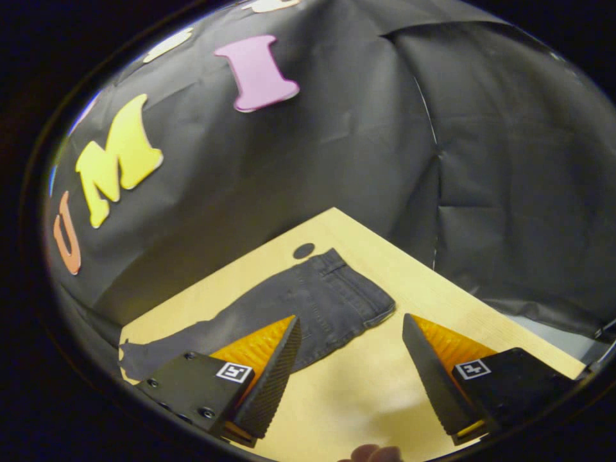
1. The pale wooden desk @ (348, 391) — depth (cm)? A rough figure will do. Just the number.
15
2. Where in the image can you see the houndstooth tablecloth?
houndstooth tablecloth not found
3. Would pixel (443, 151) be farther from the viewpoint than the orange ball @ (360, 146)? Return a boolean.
not in the image
